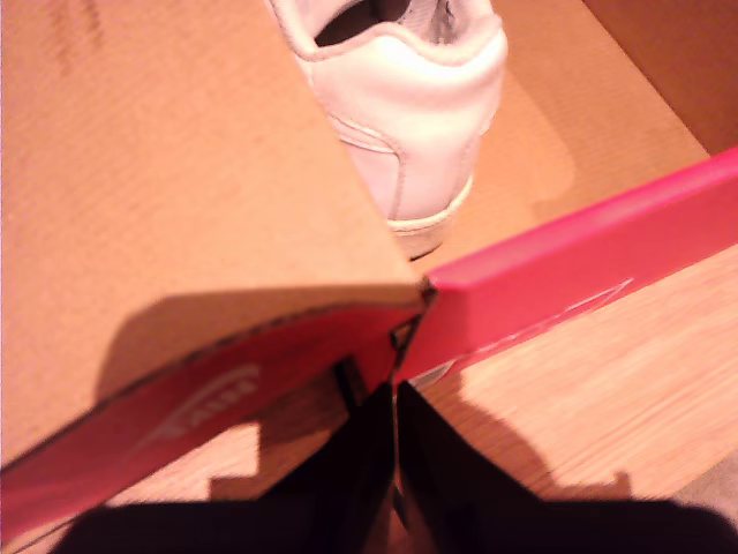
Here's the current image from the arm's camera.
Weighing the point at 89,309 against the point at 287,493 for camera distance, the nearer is the point at 287,493.
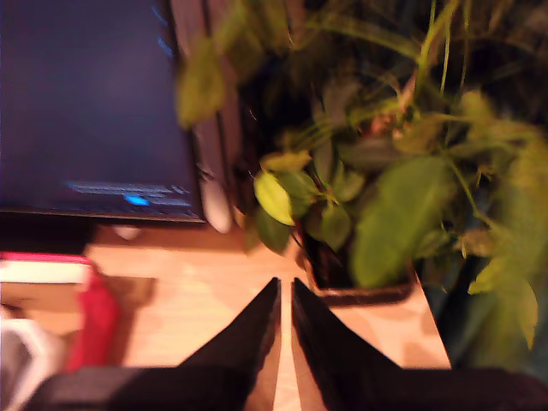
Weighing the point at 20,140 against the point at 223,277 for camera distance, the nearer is the point at 20,140.
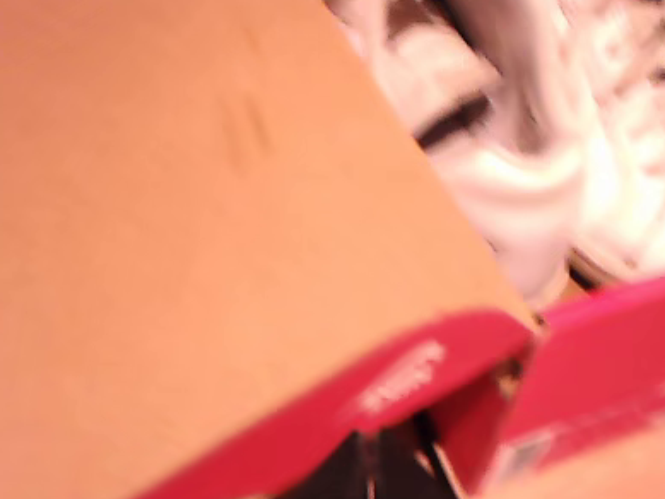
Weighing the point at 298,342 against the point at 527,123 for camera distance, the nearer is the point at 298,342.
